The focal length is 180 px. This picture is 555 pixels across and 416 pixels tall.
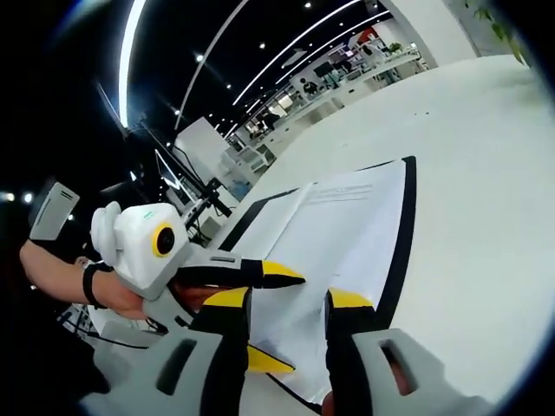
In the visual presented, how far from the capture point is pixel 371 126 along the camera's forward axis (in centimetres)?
40.6

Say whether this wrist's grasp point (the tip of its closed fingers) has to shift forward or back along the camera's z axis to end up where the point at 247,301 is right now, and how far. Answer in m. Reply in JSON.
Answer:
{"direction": "back", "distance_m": 0.035}

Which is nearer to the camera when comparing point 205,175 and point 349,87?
point 349,87

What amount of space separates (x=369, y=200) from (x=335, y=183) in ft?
0.328

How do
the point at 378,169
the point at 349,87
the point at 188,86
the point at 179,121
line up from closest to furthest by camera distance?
the point at 378,169 → the point at 349,87 → the point at 188,86 → the point at 179,121

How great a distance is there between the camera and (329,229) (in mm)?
230

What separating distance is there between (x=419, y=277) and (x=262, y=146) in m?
3.336

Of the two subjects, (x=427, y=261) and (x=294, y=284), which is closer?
(x=427, y=261)

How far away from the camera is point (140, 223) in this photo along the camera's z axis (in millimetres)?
105

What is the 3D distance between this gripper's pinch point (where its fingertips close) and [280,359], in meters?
0.071

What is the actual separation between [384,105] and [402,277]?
577mm

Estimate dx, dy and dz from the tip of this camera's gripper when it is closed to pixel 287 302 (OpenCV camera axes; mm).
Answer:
(-1, 36, 57)

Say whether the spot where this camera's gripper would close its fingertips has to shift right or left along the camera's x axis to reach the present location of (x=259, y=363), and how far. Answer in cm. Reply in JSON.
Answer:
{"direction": "left", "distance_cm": 2.2}

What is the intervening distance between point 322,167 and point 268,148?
9.720 feet

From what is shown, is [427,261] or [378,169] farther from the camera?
[378,169]

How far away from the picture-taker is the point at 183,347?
0.044 m

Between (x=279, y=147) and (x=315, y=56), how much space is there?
168.79 inches

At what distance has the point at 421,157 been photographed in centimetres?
20.2

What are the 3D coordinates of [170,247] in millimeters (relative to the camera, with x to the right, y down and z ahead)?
(-94, 29, 129)

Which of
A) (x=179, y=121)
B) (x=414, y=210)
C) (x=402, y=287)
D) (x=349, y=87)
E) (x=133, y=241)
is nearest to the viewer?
(x=133, y=241)

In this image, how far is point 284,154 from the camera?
88.2 cm

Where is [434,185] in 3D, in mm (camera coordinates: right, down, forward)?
(172, -30, 157)

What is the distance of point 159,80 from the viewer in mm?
2078

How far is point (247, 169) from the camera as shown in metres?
3.579

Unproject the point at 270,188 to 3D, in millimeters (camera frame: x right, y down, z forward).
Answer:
(-46, -77, 597)

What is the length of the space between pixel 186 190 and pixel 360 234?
550 mm

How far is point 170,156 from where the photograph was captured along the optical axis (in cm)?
63.8
